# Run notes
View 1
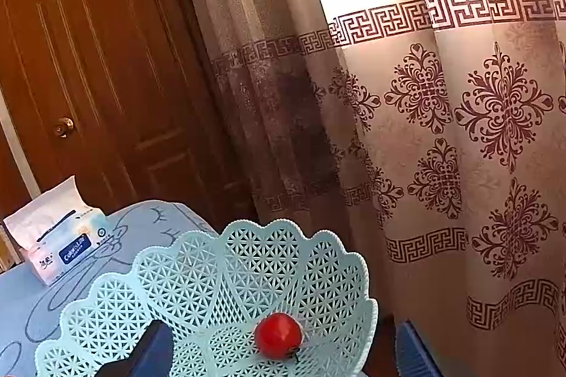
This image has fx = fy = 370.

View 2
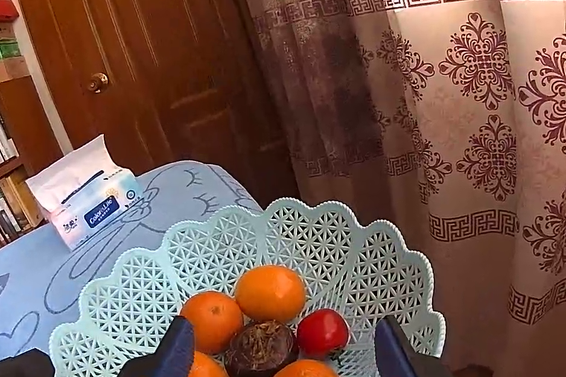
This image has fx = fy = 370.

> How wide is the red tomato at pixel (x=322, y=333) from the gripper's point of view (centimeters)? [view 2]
The red tomato at pixel (x=322, y=333): about 2.9 cm.
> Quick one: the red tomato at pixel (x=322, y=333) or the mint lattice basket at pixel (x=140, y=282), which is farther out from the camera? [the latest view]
The mint lattice basket is the farther one.
